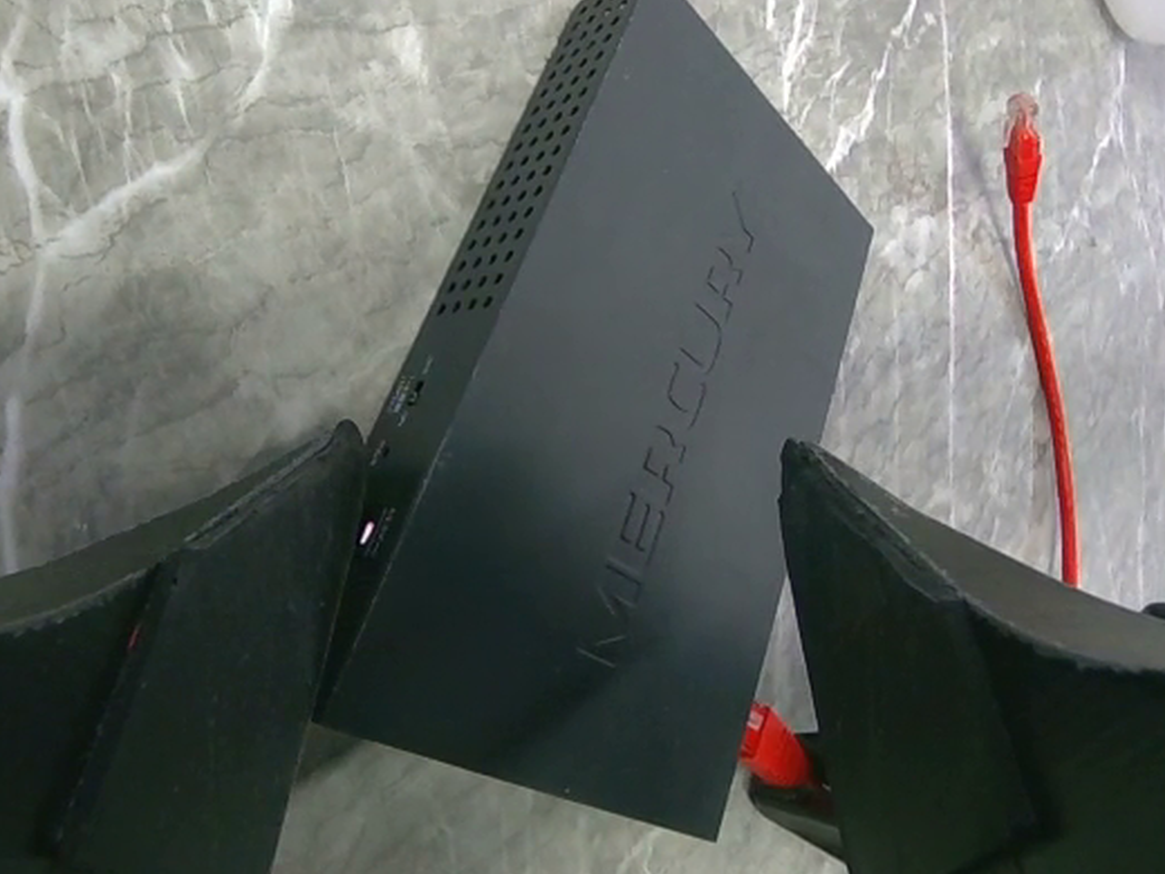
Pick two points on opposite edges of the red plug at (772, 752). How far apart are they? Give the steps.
True span ~ 1.4 cm
Edges: (750, 772), (792, 735)
Apparent span = sqrt((792 - 750)**2 + (772 - 735)**2) = 56 px
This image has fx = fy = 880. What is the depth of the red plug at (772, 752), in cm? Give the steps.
Distance from the camera = focal length * true span / apparent span = 880 * 1.4 / 56 = 22.0 cm
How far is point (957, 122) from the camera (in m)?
0.34
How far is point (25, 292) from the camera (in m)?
0.12
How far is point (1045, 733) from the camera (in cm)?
6.1
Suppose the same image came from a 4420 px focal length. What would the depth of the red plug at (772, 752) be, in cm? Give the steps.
Distance from the camera = focal length * true span / apparent span = 4420 * 1.4 / 56 = 110.5 cm
